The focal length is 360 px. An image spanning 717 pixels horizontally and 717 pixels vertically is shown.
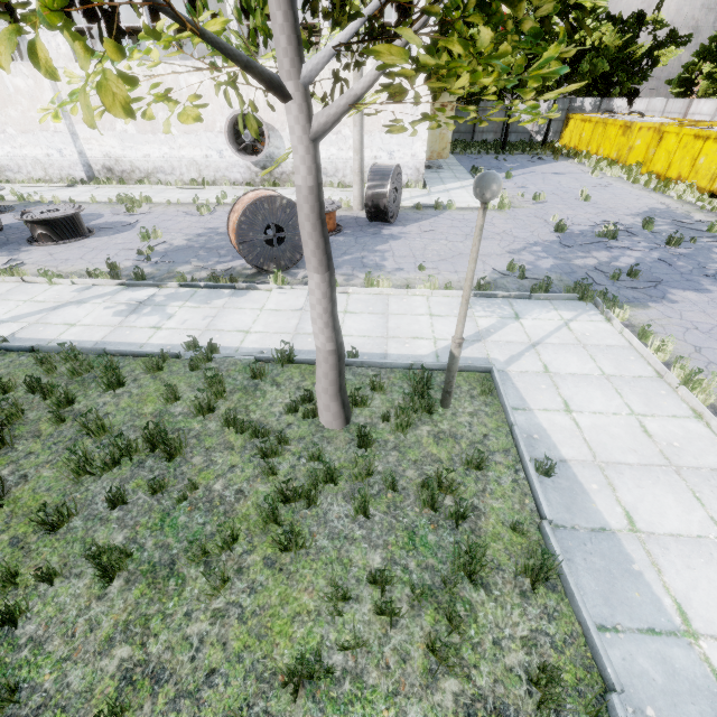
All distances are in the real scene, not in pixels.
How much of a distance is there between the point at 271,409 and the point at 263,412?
0.14 metres

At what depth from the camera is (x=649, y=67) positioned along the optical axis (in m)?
31.8

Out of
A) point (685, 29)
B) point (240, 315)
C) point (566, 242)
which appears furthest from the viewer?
point (685, 29)

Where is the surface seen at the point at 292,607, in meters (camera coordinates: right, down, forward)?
(-0.66, 2.51, 3.61)

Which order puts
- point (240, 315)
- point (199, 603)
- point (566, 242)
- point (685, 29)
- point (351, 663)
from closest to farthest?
point (351, 663) < point (199, 603) < point (240, 315) < point (566, 242) < point (685, 29)

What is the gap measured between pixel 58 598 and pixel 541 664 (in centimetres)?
471

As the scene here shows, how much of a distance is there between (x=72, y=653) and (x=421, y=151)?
2081cm

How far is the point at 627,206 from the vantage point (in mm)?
16188

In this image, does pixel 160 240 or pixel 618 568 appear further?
pixel 160 240

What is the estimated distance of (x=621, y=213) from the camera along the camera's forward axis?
50.2 ft

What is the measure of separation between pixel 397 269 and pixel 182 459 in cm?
770

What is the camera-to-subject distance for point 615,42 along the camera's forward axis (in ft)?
103

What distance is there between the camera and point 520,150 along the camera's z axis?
3098cm

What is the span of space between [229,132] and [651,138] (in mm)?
26239

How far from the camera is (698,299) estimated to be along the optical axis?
8930 mm

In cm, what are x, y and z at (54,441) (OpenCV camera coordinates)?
(-453, 124, 534)

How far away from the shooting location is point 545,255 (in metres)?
11.4

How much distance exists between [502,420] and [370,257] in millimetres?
7293

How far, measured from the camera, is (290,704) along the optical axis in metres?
3.04

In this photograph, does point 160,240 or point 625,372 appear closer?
point 625,372

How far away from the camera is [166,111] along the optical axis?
18078mm

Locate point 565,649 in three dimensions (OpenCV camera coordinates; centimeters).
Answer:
(192, 270, 333)
